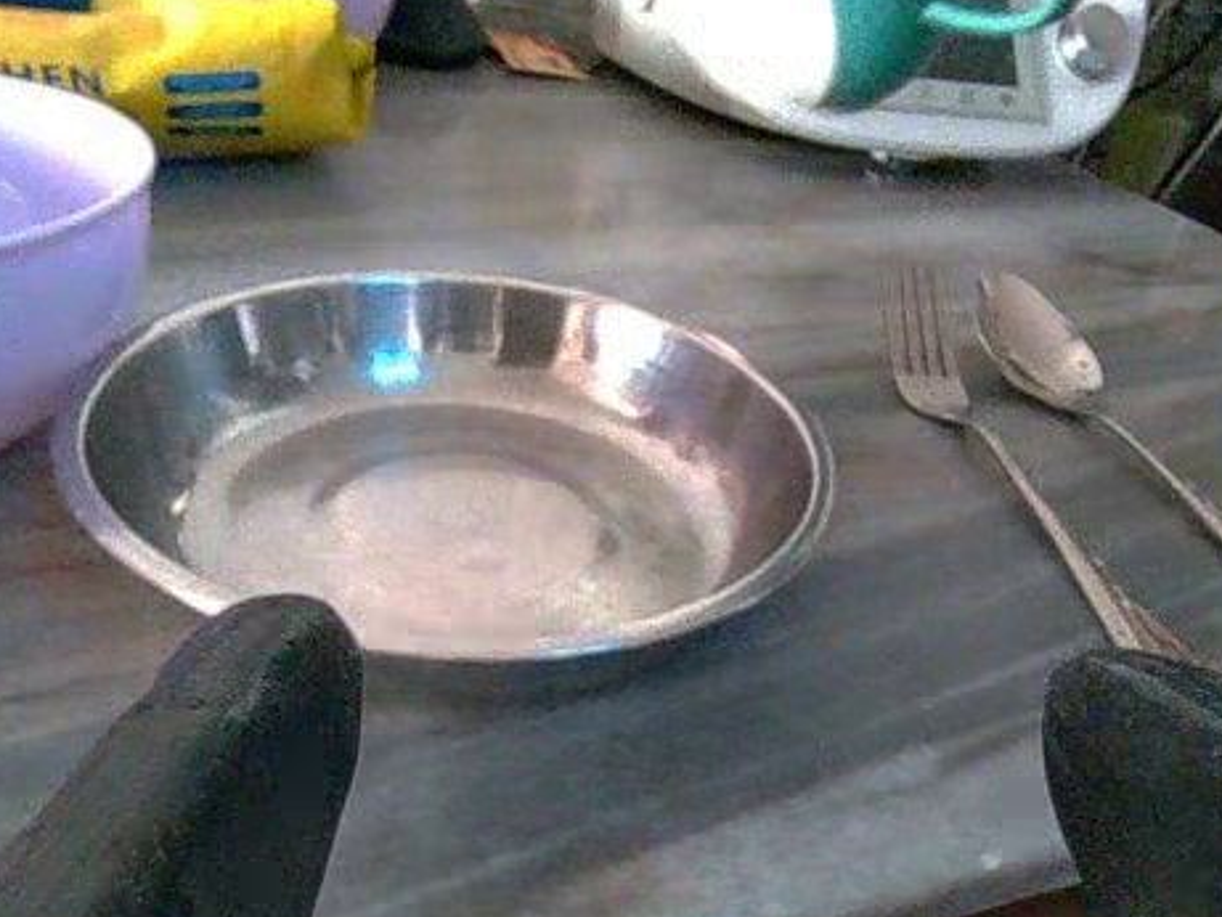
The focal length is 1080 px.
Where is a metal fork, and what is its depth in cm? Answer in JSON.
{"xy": [918, 322], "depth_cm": 37.8}
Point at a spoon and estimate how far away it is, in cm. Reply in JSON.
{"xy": [1029, 340], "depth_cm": 35.1}
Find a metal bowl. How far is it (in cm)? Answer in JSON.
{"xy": [504, 473], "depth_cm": 26.0}
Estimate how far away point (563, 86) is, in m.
0.593
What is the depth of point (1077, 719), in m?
0.096
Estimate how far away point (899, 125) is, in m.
0.528
